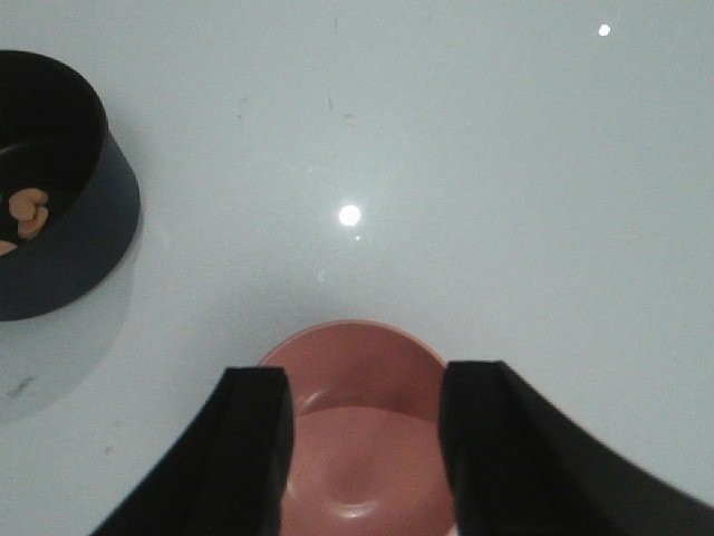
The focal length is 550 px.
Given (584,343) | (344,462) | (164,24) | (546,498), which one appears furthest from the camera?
(164,24)

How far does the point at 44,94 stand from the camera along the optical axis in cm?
40.3

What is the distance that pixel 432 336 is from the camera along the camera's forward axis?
384 millimetres

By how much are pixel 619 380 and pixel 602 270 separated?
0.270 ft

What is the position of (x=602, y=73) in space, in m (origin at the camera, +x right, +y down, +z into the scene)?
(0.227, -0.166, 0.505)

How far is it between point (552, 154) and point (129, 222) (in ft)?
1.120

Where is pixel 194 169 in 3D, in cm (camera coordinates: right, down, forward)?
(-13.0, -7.0, 45.1)

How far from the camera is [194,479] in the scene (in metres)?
0.077

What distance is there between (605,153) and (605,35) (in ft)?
0.474

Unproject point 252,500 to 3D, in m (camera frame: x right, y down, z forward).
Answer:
(-0.013, 0.032, 0.073)

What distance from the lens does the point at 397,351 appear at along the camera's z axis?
13.25 inches

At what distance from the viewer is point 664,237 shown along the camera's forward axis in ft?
1.391

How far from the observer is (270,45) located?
51.9 cm

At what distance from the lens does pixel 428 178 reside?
44.9cm

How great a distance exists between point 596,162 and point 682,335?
0.503ft

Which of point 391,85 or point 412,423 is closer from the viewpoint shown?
point 412,423

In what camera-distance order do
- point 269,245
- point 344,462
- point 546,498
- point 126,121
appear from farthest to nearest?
point 126,121
point 269,245
point 344,462
point 546,498

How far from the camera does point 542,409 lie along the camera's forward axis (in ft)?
0.292

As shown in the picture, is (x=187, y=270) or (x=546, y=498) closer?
(x=546, y=498)

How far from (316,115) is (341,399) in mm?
250

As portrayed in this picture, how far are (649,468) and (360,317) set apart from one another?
205mm

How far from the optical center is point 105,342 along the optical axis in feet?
1.245

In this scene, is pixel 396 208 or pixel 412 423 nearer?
pixel 412 423
